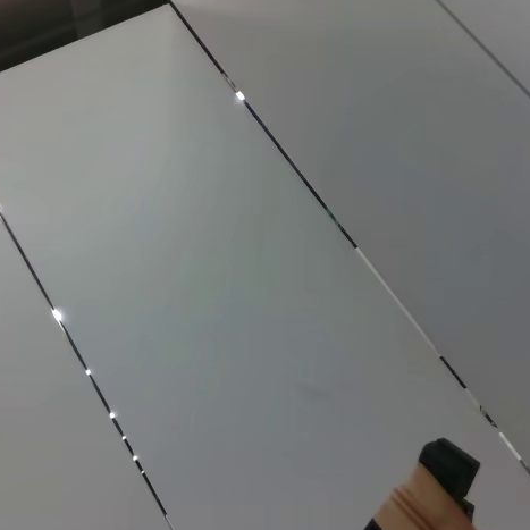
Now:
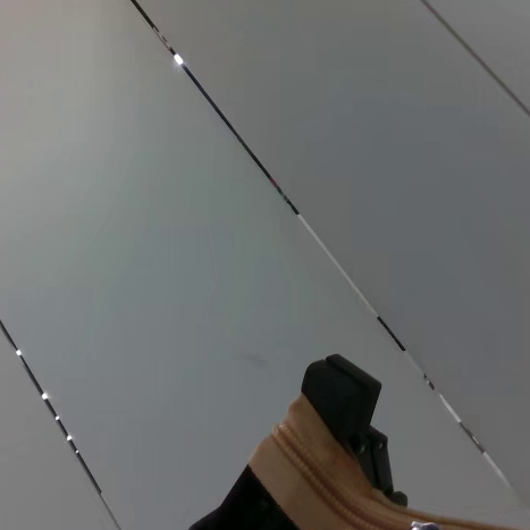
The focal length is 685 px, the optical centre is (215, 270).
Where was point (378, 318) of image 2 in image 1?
[440, 357]
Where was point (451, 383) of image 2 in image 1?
[512, 420]
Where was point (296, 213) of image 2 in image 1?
[354, 246]
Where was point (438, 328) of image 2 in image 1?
[500, 365]
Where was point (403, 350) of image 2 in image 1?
[464, 387]
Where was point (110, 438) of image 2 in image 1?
[177, 463]
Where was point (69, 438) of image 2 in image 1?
[135, 458]
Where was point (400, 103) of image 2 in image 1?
[460, 145]
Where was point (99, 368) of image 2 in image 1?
[166, 395]
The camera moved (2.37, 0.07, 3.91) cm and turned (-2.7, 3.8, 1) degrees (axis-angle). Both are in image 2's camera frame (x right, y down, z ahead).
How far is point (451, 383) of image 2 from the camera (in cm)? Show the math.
Match in image 1: (512, 420)
Lens distortion: small
Without the rotation = (512, 420) rotated by (2.7, -3.8, -1) degrees = (459, 378)
Disparity in x = 459 - 451 = 8 px, too small to triangulate
Depth ~ 84.3 cm
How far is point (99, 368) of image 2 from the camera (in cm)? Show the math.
Match in image 1: (166, 395)
Lens distortion: small
Without the rotation = (166, 395) rotated by (2.7, -3.8, -1) degrees = (123, 364)
Disparity in x = 123 - 99 = 24 px
Pixels from centre = 123 - 215 = -92 px
Depth = (focal length * move right - pixels from centre * move ahead) / disparity = (685 * 2.37 - (-92) * 3.91) / 24 = (1623.45 - (-359.72)) / 24 = 1983.17 / 24 = 82.6 cm
